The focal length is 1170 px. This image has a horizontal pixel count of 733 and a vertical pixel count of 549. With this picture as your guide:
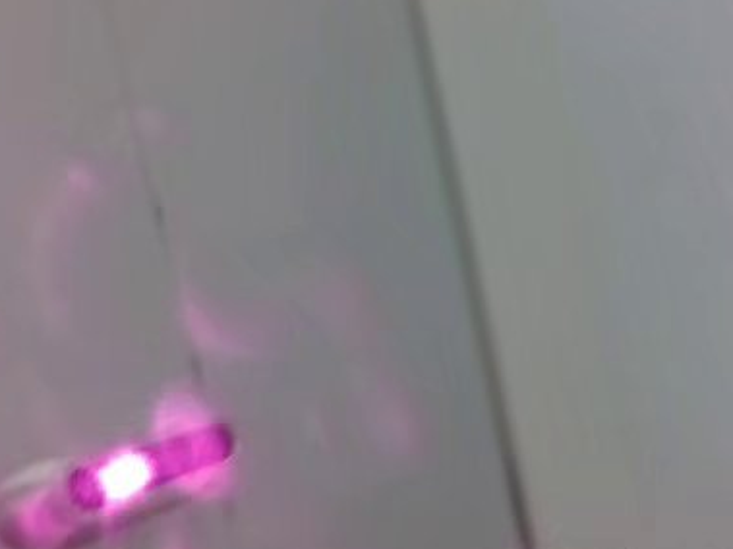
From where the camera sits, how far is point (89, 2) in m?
1.364

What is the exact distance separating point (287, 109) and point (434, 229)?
0.729 ft

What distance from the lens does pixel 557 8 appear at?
1003mm

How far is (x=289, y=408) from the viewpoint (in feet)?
4.520

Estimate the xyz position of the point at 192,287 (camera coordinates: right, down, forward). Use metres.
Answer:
(-0.200, 0.015, 1.368)

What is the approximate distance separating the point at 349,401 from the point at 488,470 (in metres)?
0.189

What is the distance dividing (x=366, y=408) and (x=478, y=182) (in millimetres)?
305

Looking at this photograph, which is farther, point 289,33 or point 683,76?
point 289,33

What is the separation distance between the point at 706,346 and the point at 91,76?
0.798 meters

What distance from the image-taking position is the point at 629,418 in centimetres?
103.5

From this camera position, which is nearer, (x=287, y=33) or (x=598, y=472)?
(x=598, y=472)

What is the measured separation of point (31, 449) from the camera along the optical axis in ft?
4.425

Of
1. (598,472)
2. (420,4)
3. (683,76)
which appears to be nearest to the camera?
(683,76)

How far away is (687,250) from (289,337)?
61.2 cm

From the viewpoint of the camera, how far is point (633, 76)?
0.899 metres

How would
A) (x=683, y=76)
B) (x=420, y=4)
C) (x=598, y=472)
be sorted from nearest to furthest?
(x=683, y=76) → (x=598, y=472) → (x=420, y=4)

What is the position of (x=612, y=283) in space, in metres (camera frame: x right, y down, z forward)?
(0.215, 0.007, 1.011)

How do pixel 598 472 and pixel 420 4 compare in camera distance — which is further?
pixel 420 4

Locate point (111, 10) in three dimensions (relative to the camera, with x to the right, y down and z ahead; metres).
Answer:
(-0.287, -0.299, 1.367)

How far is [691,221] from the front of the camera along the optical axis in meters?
0.859

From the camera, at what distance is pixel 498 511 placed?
1.399 m

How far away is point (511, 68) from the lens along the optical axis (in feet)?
3.725

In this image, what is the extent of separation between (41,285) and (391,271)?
395 mm
